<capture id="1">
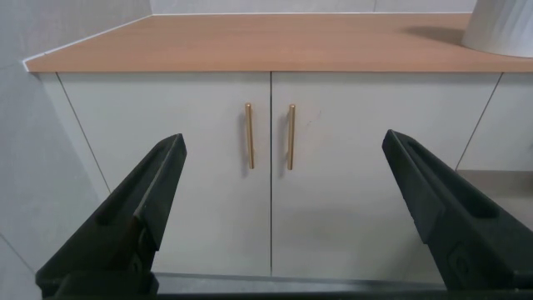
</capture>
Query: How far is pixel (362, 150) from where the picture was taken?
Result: About 56.6cm.
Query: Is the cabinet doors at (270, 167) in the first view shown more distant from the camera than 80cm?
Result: No.
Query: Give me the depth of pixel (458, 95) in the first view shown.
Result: About 48.6cm.
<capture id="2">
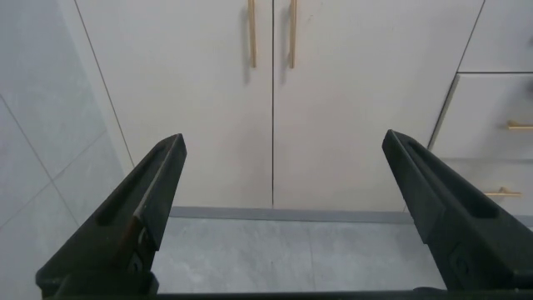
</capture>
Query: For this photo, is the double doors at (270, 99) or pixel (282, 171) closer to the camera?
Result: The double doors at (270, 99).
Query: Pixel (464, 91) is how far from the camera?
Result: About 61.7cm.
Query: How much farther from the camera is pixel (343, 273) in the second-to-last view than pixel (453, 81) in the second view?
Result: 24.4cm.
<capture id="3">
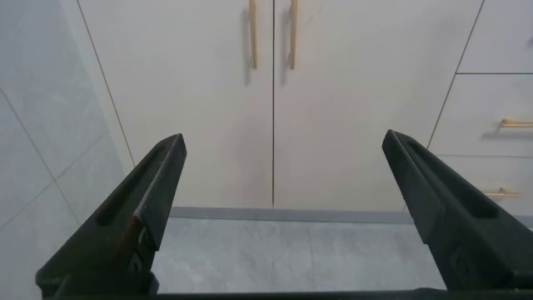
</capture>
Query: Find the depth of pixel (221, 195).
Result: About 84.5cm.
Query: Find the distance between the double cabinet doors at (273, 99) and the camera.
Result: About 65.1cm.
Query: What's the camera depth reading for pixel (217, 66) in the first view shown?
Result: About 46.8cm.
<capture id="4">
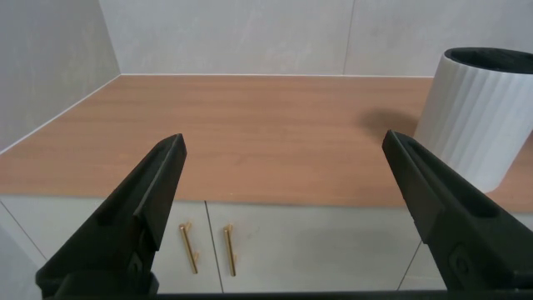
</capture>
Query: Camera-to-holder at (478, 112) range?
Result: About 37.2cm.
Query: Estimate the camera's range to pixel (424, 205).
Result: About 9.9cm.
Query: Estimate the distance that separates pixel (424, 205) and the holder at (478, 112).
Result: About 36.9cm.
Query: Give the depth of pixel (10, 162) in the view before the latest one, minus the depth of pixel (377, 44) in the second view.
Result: -10.9cm.
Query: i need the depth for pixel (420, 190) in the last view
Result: About 10.2cm.
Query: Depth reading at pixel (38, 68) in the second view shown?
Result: About 50.5cm.
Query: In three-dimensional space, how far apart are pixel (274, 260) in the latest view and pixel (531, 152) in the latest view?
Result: About 55.2cm.
